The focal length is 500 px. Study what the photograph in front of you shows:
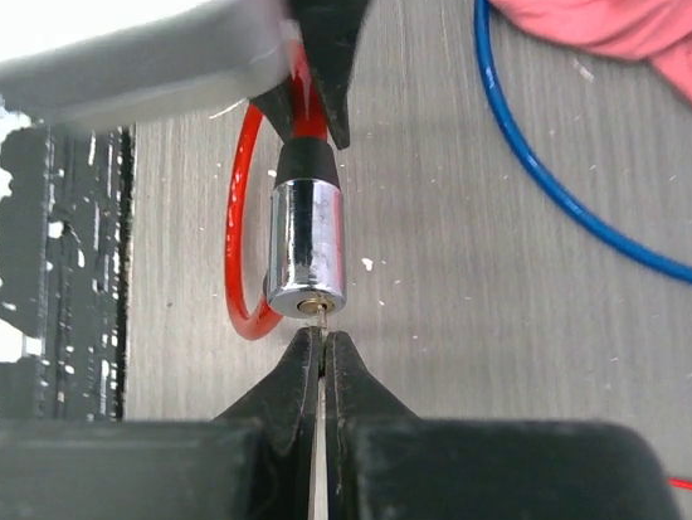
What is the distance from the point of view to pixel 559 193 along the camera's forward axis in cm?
39.1

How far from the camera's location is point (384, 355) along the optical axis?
1.243ft

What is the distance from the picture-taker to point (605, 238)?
1.270 feet

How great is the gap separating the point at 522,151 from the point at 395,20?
0.15 meters

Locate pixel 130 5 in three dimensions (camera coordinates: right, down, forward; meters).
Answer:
(-0.024, -0.028, 0.055)

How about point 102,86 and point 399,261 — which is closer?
point 102,86

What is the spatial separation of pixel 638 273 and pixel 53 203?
0.47 meters

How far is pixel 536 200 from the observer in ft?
1.31

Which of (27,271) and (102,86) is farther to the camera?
(27,271)

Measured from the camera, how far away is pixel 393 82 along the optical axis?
1.368 feet

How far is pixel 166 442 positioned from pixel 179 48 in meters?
0.05

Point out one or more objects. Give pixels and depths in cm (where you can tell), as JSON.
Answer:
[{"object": "blue cable", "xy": [539, 175]}, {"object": "key", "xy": [322, 315], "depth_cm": 15.2}]

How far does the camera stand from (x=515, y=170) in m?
0.40

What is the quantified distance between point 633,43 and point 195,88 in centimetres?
43.1

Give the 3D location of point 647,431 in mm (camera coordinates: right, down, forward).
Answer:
(226, 128, 368)

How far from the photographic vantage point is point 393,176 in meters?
0.40

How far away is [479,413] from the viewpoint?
371mm

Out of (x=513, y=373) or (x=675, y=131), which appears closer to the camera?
(x=513, y=373)
